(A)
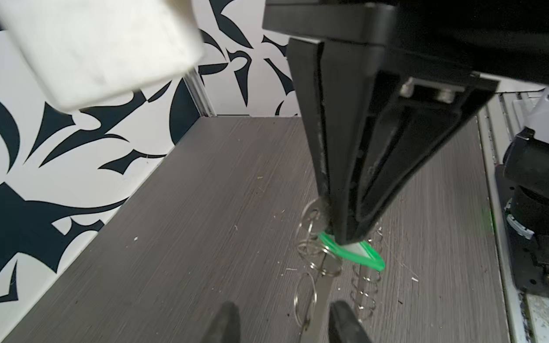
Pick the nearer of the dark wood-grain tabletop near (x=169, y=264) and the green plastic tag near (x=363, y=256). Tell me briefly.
Looks like the green plastic tag.

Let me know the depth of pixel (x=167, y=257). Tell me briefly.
54.0cm or so.

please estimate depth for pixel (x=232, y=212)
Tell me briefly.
It's 57.3cm away.

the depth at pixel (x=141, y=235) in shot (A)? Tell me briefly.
Around 60.2cm.

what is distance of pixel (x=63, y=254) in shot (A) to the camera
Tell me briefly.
That's 61.8cm.

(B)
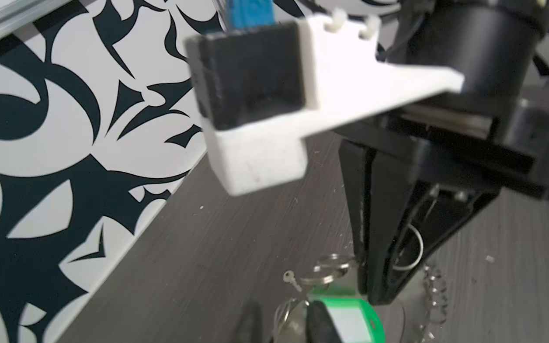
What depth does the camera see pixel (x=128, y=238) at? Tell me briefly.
Pixel (x=128, y=238) sits about 66.1cm away.

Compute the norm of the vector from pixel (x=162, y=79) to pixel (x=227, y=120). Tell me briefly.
Roughly 67.9cm.

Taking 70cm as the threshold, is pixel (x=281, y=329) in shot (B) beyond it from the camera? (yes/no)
no

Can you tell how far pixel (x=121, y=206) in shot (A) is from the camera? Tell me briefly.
The depth is 72.2cm.

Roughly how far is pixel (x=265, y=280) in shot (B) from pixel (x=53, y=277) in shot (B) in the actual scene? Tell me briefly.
About 39.9cm apart.

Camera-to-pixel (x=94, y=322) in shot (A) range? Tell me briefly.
The camera is 48.9cm from pixel (x=94, y=322) in shot (A).

